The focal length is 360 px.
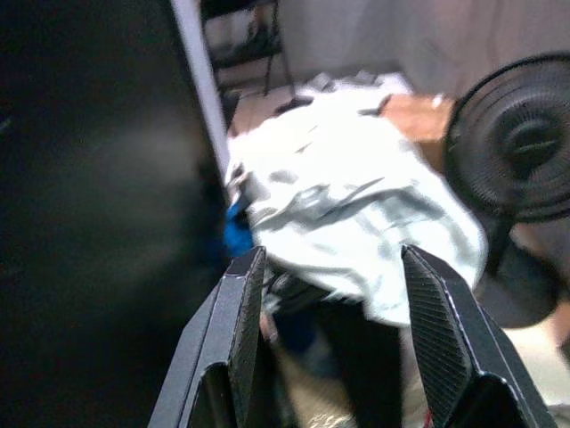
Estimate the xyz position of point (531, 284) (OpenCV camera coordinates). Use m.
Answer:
(0.635, 0.191, 0.959)

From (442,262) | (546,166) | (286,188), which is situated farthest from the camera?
(546,166)

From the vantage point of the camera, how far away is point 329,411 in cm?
60.5

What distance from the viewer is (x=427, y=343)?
8.8 cm

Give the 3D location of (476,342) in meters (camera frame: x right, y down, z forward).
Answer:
(0.036, 0.025, 0.070)

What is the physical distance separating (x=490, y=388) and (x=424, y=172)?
0.39 m

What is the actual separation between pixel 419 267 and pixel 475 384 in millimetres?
36

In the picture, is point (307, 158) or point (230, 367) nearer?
point (230, 367)

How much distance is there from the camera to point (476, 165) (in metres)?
0.74

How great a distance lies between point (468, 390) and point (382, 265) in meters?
0.32

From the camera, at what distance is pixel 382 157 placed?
1.345ft

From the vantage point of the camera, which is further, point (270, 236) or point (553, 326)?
point (553, 326)

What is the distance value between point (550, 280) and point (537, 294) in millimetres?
63

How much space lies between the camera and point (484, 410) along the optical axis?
2.69 inches

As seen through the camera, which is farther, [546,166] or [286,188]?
[546,166]

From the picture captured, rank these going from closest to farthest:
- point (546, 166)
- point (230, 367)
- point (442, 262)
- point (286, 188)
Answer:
point (230, 367), point (442, 262), point (286, 188), point (546, 166)

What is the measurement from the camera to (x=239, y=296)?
0.08 m

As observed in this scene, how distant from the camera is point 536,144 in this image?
2.278ft

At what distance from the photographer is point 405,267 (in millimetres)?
113

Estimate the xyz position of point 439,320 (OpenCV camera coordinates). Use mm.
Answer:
(34, 24, 82)

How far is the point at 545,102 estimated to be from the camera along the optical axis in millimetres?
673

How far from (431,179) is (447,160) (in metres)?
0.37

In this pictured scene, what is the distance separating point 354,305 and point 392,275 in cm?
5.0
